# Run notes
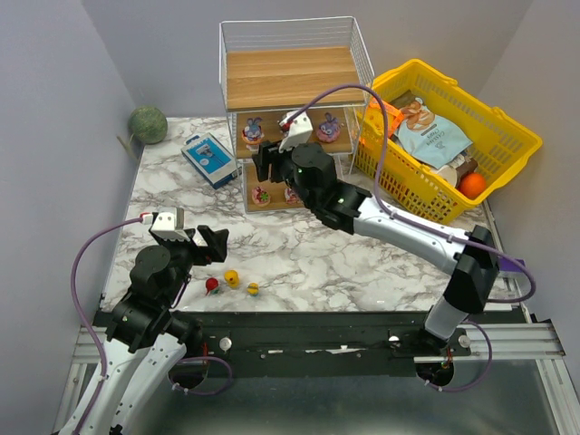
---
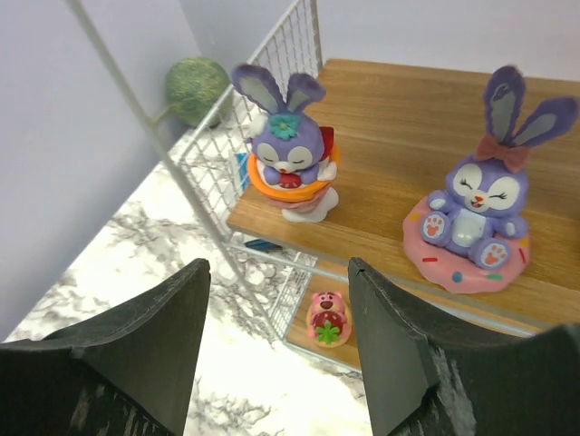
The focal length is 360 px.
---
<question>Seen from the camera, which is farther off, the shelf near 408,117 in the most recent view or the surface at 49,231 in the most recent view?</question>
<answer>the surface at 49,231 in the most recent view</answer>
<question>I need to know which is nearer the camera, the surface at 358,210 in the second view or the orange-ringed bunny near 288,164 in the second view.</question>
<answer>the orange-ringed bunny near 288,164 in the second view</answer>
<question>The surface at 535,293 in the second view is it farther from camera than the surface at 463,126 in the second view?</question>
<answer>no</answer>
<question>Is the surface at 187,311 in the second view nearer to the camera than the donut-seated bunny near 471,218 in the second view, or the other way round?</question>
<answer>the surface at 187,311 in the second view</answer>
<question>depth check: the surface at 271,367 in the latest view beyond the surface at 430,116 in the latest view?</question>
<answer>yes</answer>
